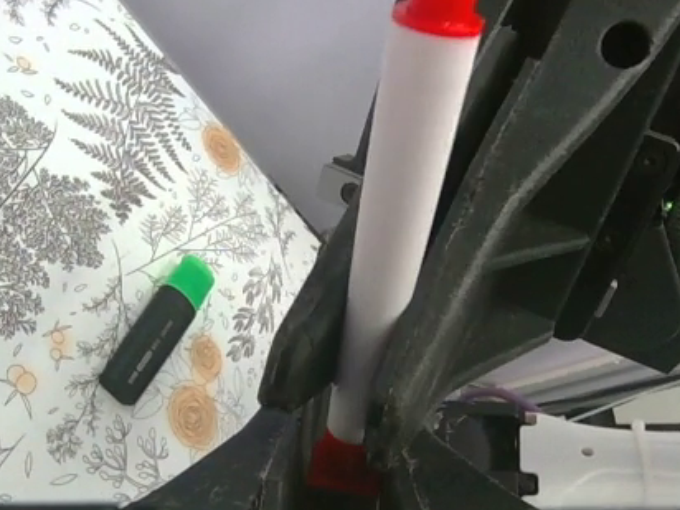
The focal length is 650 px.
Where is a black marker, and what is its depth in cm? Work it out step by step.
Pixel: (167, 317)
Endpoints: (140, 317), (177, 342)
Apparent size = √((177 - 140)² + (342 - 317)²) = 45 px
True size ≈ 2.4 cm
Distance = focal length · true size / apparent size = 650 · 2.4 / 45 = 34.7 cm
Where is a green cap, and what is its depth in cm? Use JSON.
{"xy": [192, 278], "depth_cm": 38.8}
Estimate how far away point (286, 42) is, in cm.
49.8
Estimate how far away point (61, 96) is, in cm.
36.9
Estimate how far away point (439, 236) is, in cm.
9.6
